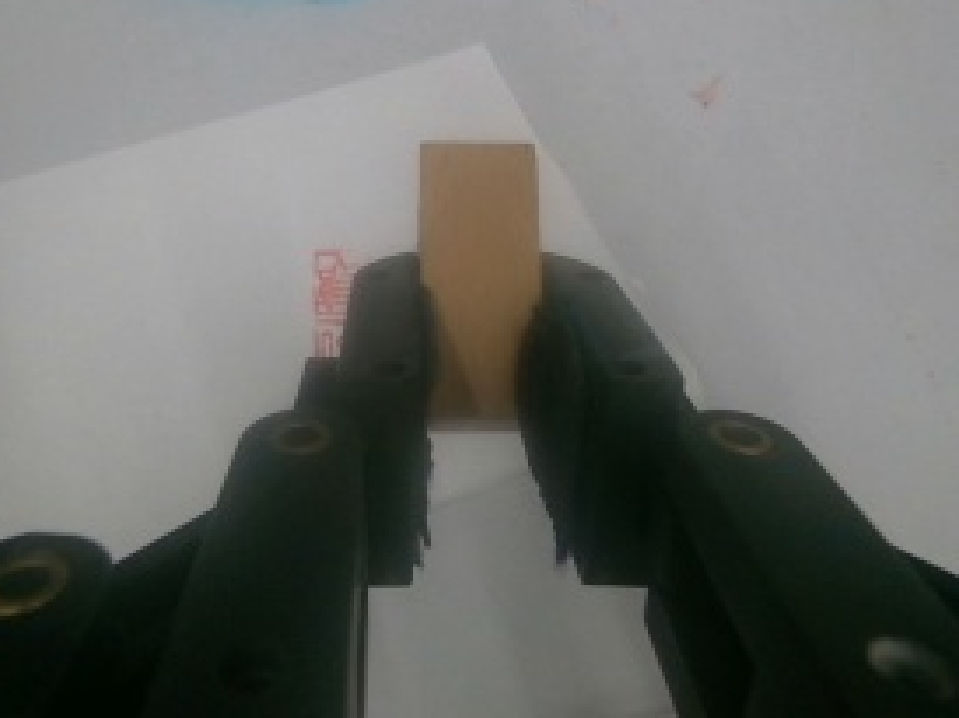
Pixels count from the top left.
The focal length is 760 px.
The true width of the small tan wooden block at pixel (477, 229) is 1.5 centimeters.
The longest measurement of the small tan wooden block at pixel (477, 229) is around 3.6 centimeters.
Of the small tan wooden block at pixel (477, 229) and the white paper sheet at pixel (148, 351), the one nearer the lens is the small tan wooden block.
